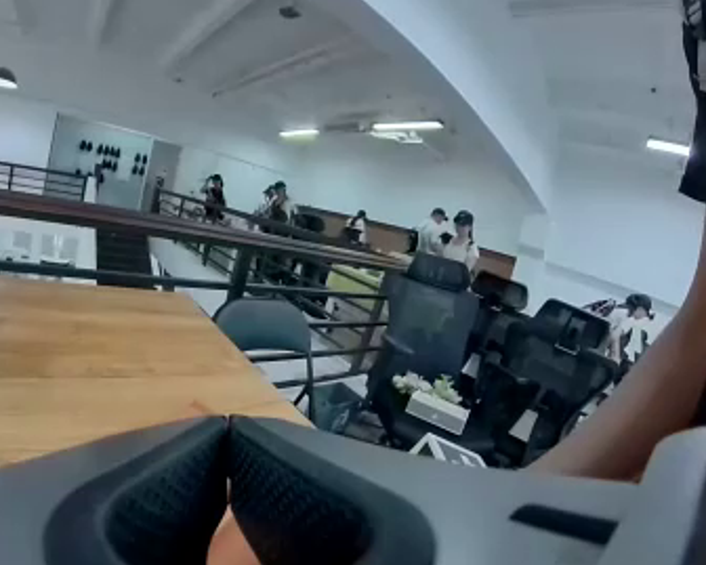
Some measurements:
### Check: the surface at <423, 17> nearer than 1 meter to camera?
nope

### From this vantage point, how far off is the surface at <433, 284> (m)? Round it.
1.9 meters

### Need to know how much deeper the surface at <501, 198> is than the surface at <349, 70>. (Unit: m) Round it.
1.0 meters

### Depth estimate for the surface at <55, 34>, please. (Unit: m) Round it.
2.8 meters

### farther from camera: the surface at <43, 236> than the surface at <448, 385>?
yep

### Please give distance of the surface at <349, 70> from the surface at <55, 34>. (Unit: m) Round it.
5.2 meters

